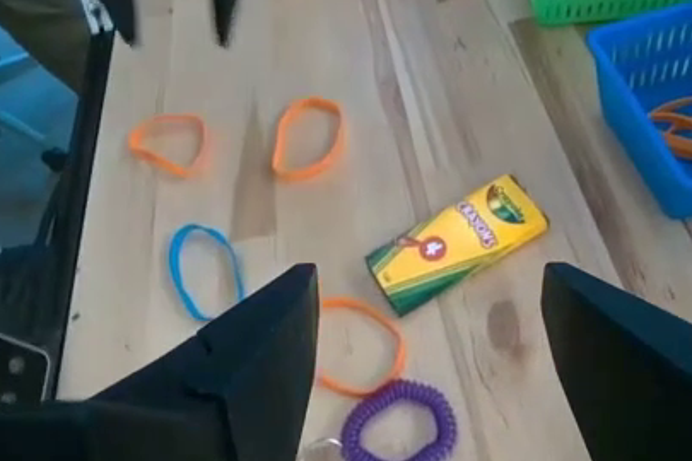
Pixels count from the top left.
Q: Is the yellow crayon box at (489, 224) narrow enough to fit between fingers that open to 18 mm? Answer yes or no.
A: No
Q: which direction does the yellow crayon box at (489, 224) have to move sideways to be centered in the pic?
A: Left
